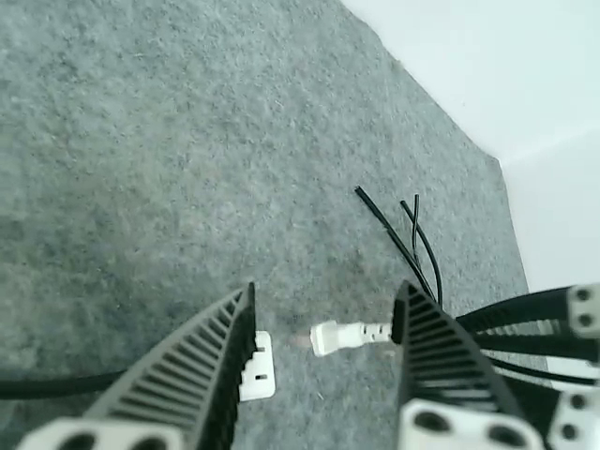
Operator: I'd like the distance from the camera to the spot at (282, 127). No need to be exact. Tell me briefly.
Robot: Depth: 30 cm.
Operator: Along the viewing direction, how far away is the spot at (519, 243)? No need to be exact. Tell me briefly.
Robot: Somewhere near 69 cm.
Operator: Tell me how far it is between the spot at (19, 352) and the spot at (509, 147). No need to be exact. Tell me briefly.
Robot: The distance is about 75 cm.
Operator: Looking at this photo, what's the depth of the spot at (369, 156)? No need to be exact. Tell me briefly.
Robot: The camera is 39 cm from the spot at (369, 156).
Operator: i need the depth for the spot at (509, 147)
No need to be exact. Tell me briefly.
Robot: It's 71 cm away.
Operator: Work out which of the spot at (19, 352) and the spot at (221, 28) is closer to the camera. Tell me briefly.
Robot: The spot at (19, 352) is closer to the camera.
